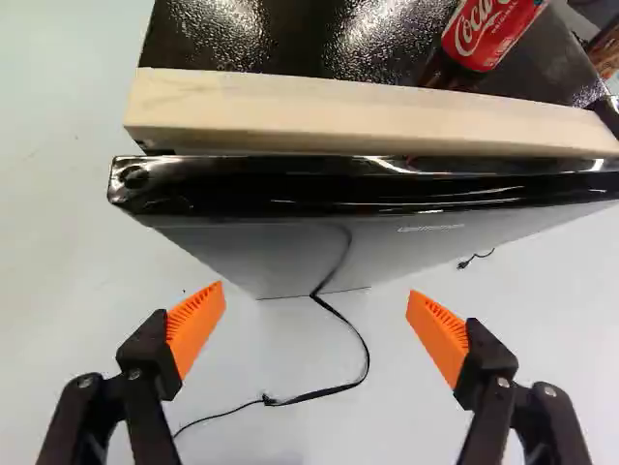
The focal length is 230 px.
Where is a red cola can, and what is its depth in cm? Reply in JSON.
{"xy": [485, 28], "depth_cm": 17.1}
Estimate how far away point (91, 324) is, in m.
0.755
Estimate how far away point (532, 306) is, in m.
1.073
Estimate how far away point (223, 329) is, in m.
0.832
